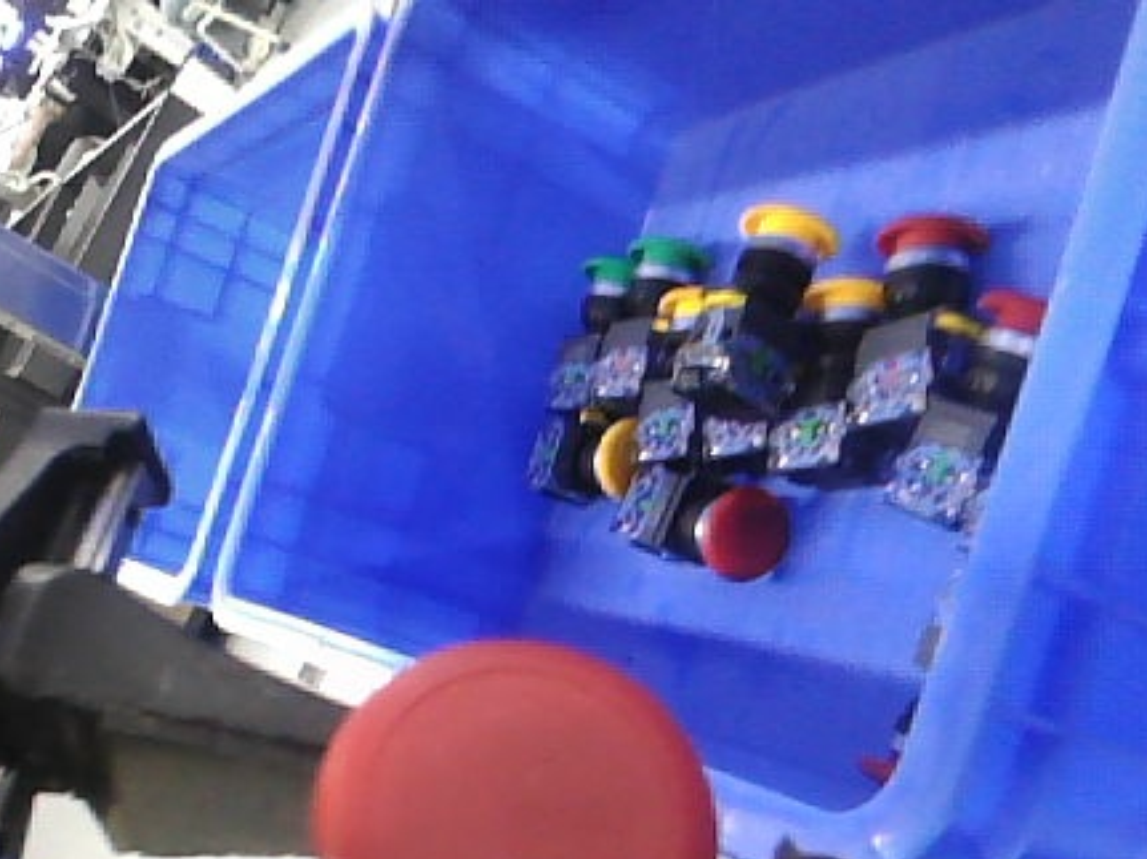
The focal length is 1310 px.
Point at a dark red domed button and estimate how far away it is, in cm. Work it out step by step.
Pixel: (746, 525)
Endpoints: (711, 567), (779, 500)
Span in pixels = √((779 - 711)² + (567 - 500)²) = 95 px
True span ≈ 3.9 cm
Distance = focal length × true span / span in pixels = 1310 × 3.9 / 95 = 53.8 cm
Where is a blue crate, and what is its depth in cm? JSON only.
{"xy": [232, 214], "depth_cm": 106.7}
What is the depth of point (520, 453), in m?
0.668
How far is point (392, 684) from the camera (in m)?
0.132
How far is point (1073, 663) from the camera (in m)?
0.250
